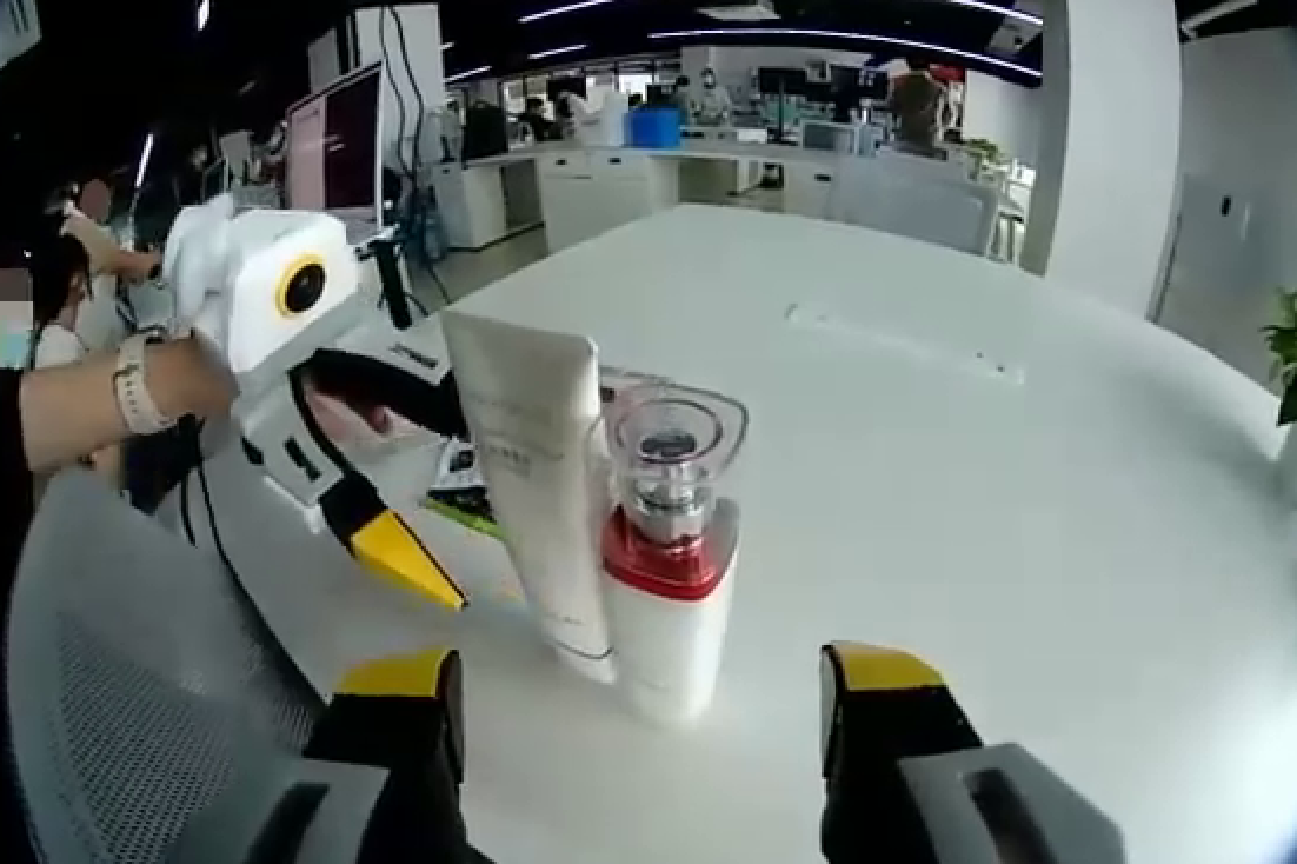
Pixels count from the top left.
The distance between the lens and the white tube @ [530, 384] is fourteen centimetres.
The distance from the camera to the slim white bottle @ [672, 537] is thirteen centimetres.
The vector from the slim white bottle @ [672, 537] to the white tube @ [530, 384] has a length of six centimetres.
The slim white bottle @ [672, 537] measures four centimetres across.
